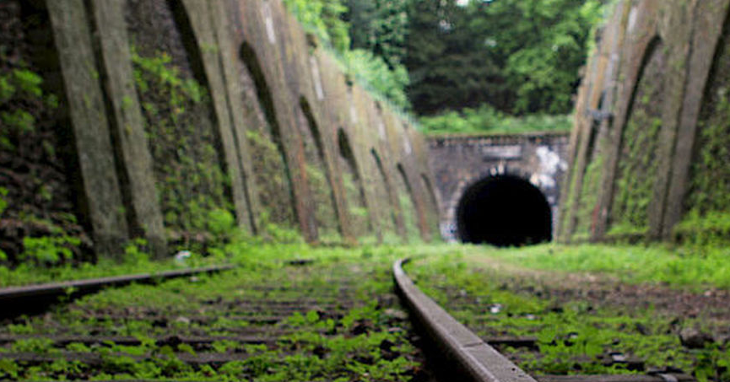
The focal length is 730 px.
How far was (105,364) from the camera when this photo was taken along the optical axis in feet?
10.4

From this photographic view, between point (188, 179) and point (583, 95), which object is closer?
point (188, 179)

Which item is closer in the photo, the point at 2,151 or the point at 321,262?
the point at 2,151

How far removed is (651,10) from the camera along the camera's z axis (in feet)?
52.5

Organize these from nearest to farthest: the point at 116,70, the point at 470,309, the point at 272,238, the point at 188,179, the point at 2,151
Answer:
the point at 470,309
the point at 2,151
the point at 116,70
the point at 188,179
the point at 272,238

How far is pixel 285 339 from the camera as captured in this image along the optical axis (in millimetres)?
3847

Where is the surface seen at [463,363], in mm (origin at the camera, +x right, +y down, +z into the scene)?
(317, 554, 2330)

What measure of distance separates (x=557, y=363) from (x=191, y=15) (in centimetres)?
1078

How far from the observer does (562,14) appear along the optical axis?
148ft

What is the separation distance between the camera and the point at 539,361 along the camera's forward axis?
116 inches

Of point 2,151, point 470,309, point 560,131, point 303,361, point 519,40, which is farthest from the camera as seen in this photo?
point 519,40

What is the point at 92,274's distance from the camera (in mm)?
7097

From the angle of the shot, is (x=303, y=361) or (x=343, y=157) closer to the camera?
(x=303, y=361)

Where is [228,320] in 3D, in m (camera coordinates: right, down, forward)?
(-0.86, 0.82, 4.70)

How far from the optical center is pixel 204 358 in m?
3.34

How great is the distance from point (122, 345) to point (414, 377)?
1.67m

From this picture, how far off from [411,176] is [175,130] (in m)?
21.4

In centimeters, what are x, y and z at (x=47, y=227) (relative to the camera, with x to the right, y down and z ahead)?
(-312, 36, 745)

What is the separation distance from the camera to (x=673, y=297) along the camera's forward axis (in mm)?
6499

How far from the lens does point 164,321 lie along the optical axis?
178 inches

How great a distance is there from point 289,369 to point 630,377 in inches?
54.6

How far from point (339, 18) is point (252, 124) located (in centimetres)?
2549

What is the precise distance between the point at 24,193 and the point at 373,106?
21821mm
